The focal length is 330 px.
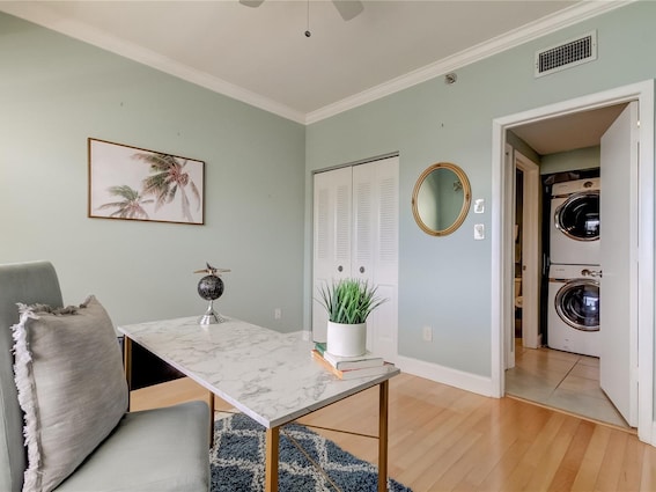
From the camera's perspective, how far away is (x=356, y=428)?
6.60 feet

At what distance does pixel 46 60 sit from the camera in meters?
2.19

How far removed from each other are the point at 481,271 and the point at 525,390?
1012 millimetres

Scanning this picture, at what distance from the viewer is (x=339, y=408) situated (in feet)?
7.45

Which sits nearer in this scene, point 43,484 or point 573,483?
point 43,484

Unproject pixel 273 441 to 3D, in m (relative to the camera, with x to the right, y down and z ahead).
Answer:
(-0.14, 0.49, 0.81)

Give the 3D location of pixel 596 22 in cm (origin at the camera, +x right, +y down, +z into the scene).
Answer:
(167, -139, 207)

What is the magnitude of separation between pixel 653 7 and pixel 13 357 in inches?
130

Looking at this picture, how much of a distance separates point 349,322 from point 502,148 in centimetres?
209

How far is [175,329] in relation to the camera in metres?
1.61

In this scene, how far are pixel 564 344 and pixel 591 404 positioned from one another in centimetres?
150

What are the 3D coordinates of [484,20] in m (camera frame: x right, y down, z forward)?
(1.05, -1.52, 2.22)

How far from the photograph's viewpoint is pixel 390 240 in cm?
313

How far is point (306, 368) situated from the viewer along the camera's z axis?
1.13 metres

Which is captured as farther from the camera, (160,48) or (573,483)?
(160,48)

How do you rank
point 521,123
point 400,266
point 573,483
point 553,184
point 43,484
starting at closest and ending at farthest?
point 43,484
point 573,483
point 521,123
point 400,266
point 553,184

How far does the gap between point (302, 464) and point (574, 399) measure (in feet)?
6.82

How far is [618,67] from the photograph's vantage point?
78.6 inches

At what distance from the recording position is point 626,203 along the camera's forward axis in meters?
2.10

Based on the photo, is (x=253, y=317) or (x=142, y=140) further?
(x=253, y=317)

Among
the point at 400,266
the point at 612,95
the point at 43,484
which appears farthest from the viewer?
the point at 400,266

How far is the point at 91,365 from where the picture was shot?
3.15ft

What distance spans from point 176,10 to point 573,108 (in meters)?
2.67
